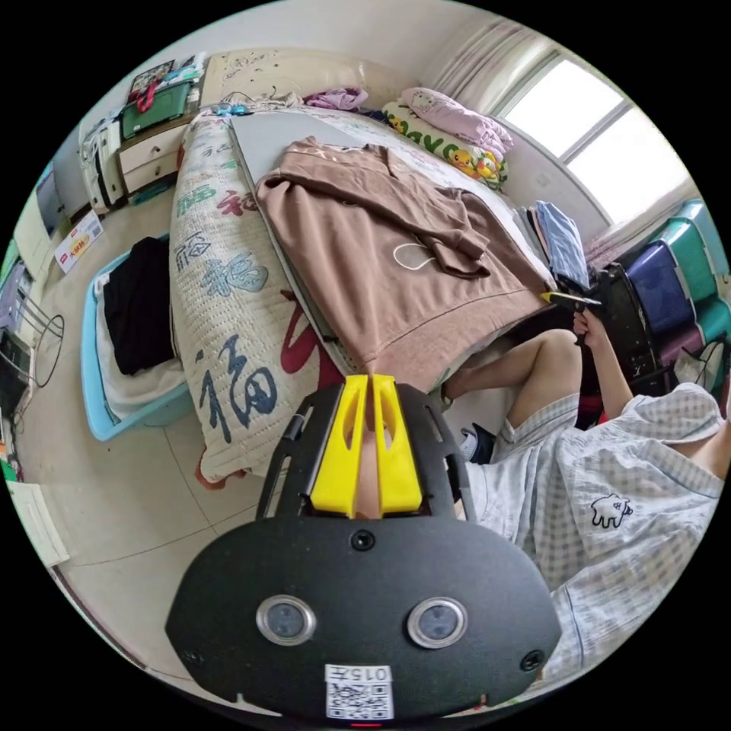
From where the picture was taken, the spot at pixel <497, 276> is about 53.2 cm away.
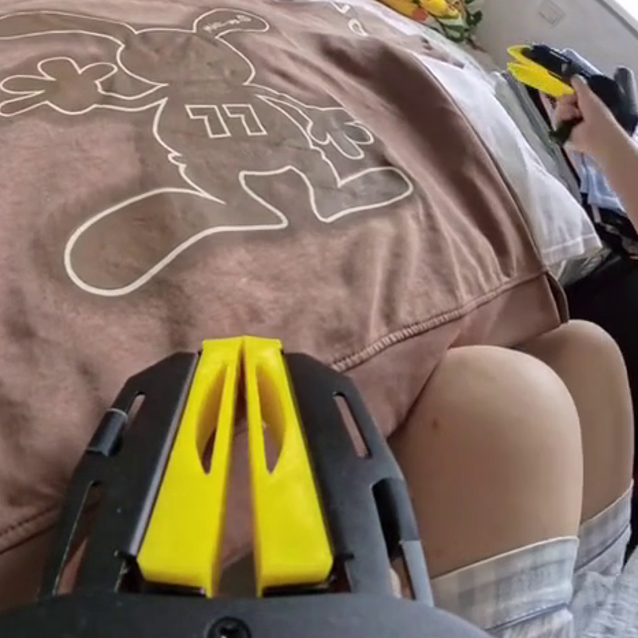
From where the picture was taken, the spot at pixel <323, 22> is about 68.8 cm away.
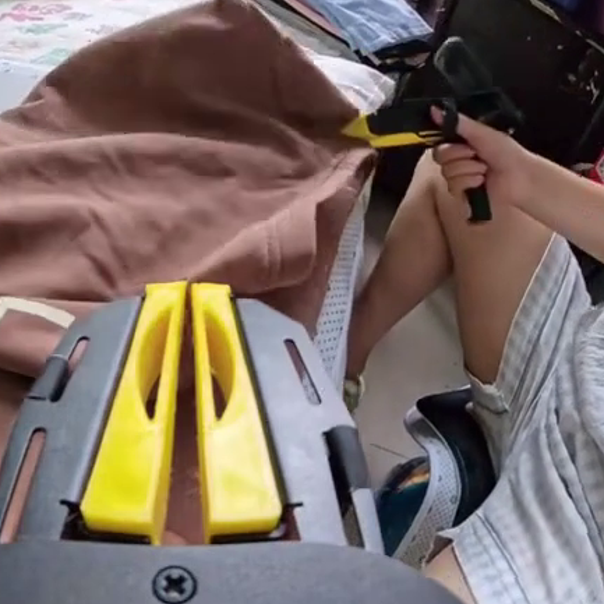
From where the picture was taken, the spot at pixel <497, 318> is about 67.4 cm away.
